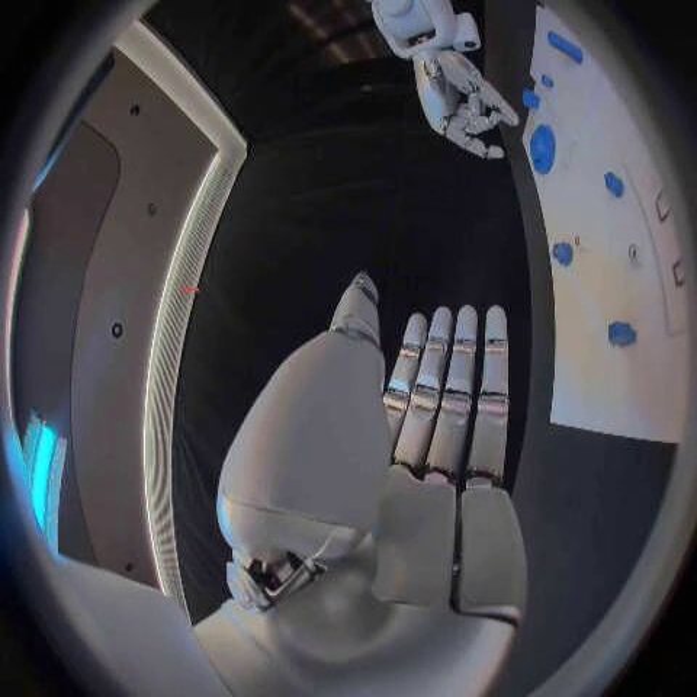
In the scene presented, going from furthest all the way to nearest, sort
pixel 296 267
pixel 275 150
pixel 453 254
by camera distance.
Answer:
pixel 275 150 > pixel 296 267 > pixel 453 254

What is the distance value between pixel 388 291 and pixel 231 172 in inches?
58.07

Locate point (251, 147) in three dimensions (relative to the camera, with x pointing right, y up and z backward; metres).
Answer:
(-0.837, 1.358, -1.206)

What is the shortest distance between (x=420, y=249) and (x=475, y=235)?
204mm

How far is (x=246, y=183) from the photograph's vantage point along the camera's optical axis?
1061 millimetres

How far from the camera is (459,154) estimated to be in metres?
0.620

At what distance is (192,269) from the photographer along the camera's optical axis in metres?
0.953

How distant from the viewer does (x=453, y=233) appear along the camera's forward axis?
0.576 meters

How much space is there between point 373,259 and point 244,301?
1.928 ft

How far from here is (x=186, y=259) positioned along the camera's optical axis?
92.6 cm

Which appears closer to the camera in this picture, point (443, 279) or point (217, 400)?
point (443, 279)

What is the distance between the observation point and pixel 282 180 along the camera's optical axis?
927 mm

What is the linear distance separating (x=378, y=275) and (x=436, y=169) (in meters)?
0.473

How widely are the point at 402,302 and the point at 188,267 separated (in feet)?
4.087

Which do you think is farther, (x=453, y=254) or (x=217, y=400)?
(x=217, y=400)

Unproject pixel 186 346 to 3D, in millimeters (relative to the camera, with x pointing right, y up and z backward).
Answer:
(-958, 13, -914)

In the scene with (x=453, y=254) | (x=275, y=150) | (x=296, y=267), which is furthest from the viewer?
(x=275, y=150)

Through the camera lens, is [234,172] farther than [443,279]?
Yes

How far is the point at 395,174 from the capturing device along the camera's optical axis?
0.703m

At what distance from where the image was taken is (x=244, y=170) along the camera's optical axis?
3.696 feet

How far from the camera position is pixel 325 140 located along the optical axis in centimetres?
90.0

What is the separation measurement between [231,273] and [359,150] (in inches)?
32.33

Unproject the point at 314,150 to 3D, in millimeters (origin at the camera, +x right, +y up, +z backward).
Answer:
(-213, 915, -908)
